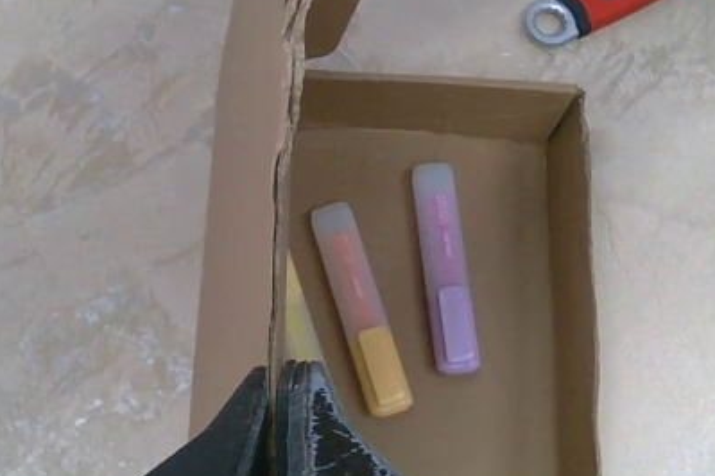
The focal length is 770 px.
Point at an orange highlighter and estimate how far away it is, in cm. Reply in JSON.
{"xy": [359, 305], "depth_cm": 41.1}
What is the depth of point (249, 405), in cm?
12.1
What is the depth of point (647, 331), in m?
0.428
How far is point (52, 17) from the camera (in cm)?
47.4
